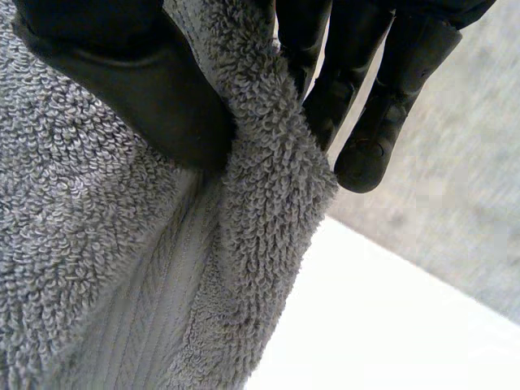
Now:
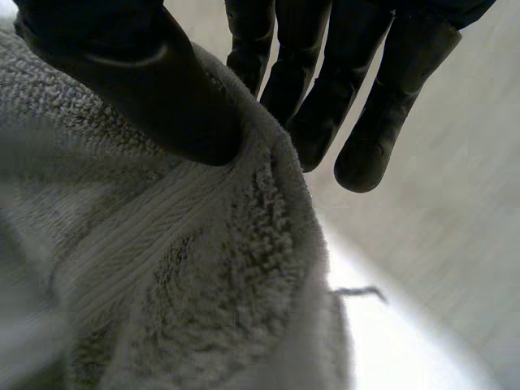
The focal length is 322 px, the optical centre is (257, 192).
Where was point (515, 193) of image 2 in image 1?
out of view
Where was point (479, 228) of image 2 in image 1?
out of view
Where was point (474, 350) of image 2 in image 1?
out of view
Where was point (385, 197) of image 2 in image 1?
[466, 217]
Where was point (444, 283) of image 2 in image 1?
out of view
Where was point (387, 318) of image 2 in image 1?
[508, 336]
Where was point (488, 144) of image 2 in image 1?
out of view
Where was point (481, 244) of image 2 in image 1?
out of view
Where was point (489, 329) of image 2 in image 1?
out of view
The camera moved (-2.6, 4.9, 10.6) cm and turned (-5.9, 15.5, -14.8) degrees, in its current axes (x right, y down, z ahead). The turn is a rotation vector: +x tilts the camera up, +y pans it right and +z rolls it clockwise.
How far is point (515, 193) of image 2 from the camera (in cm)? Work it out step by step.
In image 1: out of view, so can't triangulate
Estimated depth ≈ 49.1 cm
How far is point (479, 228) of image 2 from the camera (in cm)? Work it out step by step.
In image 1: out of view, so can't triangulate
Estimated depth ≈ 51.6 cm
